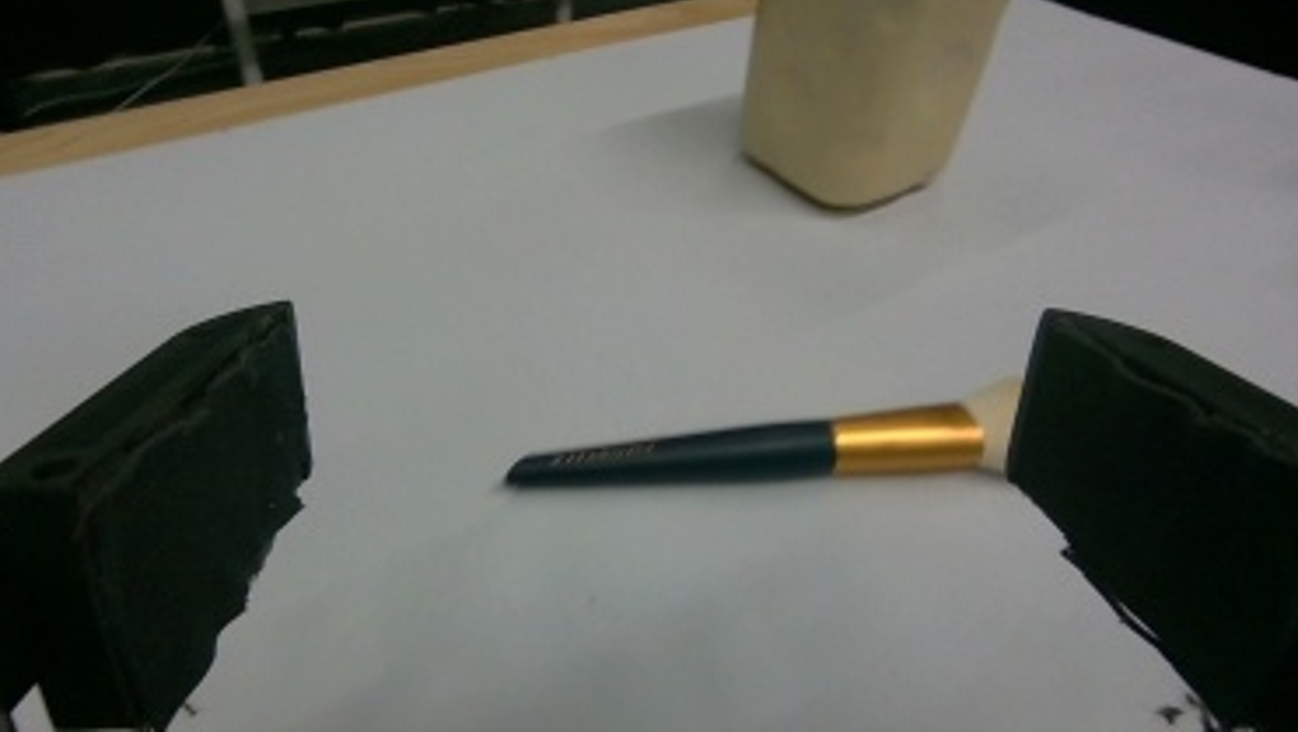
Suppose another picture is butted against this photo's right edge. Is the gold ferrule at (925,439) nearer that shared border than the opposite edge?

yes

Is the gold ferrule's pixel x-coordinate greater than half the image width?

yes

